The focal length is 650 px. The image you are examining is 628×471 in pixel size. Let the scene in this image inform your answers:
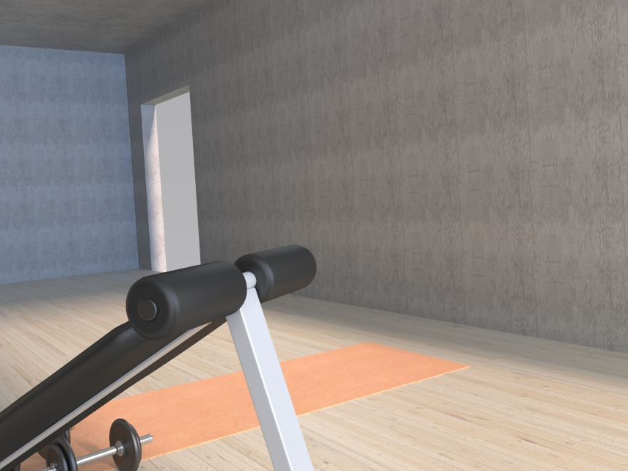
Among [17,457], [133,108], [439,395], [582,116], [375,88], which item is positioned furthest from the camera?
[133,108]

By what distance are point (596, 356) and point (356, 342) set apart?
1.22 meters

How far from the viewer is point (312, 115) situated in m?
5.02

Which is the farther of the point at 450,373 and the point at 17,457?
the point at 450,373

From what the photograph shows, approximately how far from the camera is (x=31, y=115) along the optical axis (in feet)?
25.1

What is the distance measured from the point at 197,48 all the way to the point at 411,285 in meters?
3.66

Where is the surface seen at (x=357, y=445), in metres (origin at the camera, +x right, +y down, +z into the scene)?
(0.14, 0.69, 2.17)

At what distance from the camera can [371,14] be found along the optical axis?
172 inches

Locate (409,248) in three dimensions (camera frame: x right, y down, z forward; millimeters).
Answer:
(625, 83, 4263)

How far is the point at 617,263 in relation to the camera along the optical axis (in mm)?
3114

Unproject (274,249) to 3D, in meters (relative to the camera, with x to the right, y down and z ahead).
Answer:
(-0.07, 0.02, 1.11)

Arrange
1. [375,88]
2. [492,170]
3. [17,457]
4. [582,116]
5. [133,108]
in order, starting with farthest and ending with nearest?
[133,108], [375,88], [492,170], [582,116], [17,457]

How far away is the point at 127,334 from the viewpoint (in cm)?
89

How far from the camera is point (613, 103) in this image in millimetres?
3055

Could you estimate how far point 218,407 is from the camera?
8.62 feet

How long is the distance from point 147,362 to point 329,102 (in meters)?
3.96

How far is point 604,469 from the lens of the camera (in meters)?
1.90

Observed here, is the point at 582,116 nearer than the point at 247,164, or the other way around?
the point at 582,116

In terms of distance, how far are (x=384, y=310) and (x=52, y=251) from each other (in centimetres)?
493

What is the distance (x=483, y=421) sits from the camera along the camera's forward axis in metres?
2.33

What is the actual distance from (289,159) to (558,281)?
2591mm

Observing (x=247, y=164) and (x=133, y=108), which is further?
(x=133, y=108)

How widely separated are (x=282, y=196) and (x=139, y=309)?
468 cm
